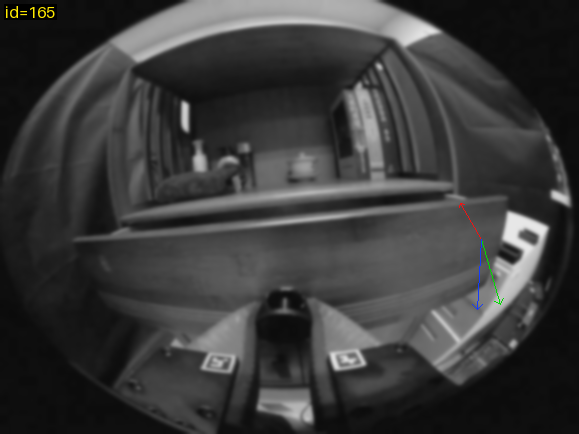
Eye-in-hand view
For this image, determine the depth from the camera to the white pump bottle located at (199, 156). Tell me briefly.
About 54.6 cm from the camera.
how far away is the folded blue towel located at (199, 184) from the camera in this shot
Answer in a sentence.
Its depth is about 36.3 cm.
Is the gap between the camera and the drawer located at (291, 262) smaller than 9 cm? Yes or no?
no
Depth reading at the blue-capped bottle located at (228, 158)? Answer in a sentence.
The blue-capped bottle located at (228, 158) sits about 54.5 cm away.
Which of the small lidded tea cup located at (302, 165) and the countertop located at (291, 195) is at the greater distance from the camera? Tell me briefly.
Farther: the small lidded tea cup
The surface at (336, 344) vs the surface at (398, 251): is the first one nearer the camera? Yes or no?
yes
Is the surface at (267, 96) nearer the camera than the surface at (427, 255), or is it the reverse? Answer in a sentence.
It's the surface at (427, 255).
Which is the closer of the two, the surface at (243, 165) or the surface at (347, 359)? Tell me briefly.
Closer: the surface at (347, 359)
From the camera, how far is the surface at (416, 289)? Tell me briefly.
Roughly 14.9 cm from the viewpoint.
